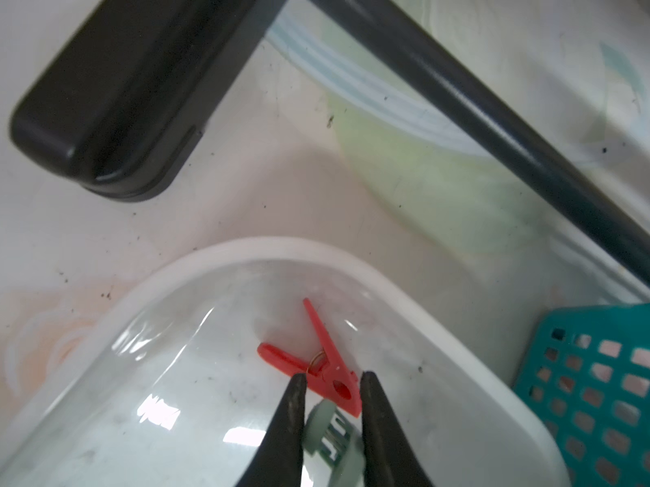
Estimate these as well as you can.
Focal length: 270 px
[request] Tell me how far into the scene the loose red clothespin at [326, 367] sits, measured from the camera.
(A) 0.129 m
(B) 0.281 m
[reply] A
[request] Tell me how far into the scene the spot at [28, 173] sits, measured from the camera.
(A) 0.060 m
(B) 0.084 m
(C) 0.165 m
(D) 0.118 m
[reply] D
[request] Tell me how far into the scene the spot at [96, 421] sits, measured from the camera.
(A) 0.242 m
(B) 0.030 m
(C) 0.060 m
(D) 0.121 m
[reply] D
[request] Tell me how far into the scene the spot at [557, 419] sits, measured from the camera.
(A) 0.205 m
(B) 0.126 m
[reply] B
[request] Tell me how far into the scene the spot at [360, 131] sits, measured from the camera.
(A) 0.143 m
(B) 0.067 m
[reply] A
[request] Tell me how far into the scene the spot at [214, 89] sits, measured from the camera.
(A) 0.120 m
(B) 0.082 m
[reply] A
